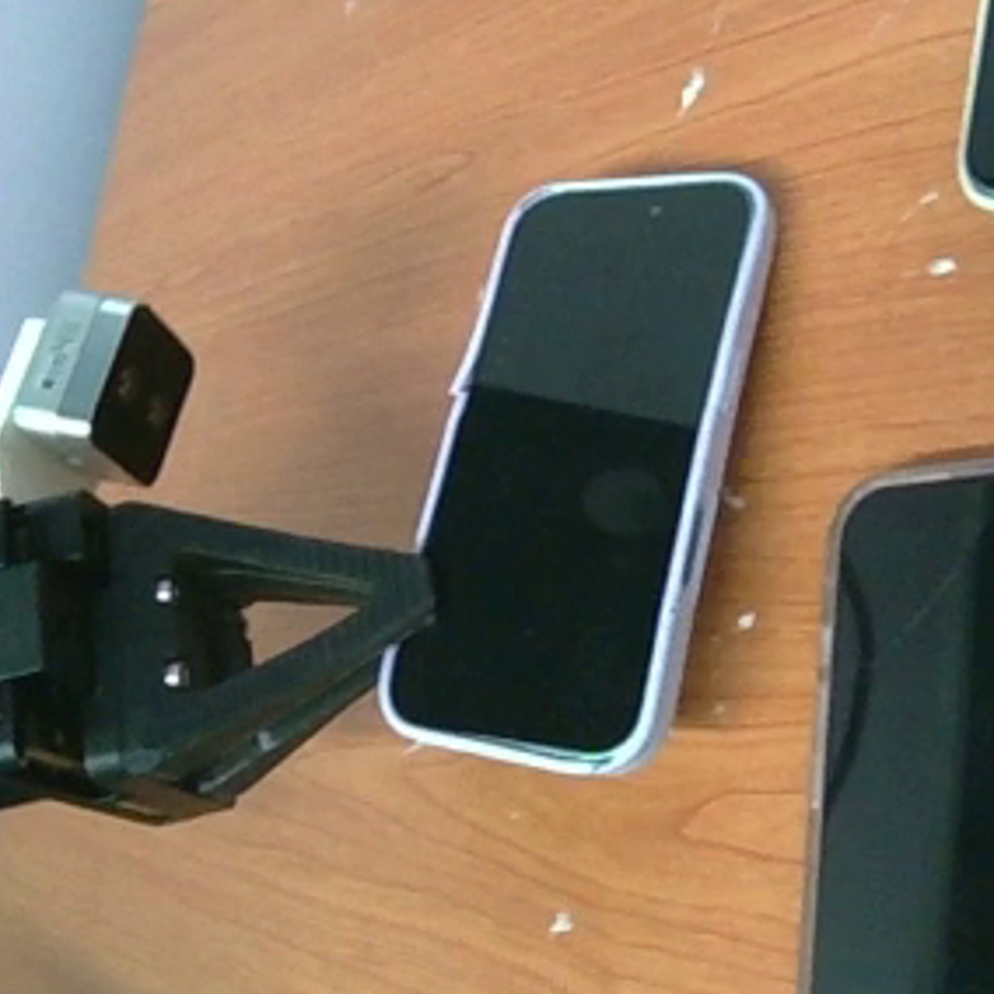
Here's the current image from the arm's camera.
Operator: Trimming one side off the image so that the part of the case @ x=698, y=512 is cut out, which side goes, the left or right?
Robot: right
Operator: Suppose the planner mirrors the frame horizontally. Which side, left or right, holds the case @ x=698, y=512?
Robot: left
